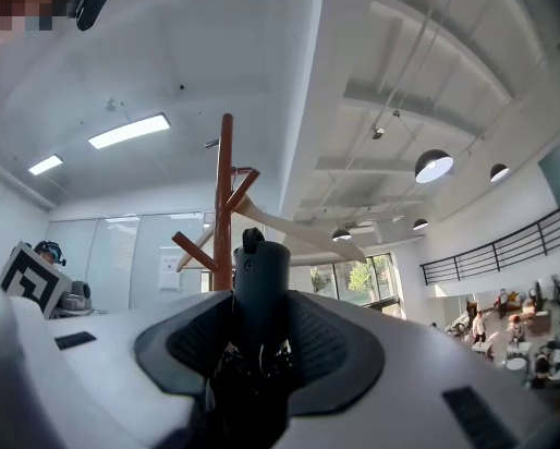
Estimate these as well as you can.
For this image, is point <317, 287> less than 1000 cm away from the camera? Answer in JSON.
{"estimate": true}

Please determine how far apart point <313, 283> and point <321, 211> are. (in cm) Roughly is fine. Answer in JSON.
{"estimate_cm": 235}

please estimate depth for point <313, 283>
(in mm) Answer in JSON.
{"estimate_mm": 5251}

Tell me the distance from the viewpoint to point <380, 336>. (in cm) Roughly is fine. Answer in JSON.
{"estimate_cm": 6}

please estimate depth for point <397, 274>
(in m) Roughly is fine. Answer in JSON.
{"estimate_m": 5.17}

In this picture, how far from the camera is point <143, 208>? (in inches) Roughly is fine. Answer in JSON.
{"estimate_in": 89}

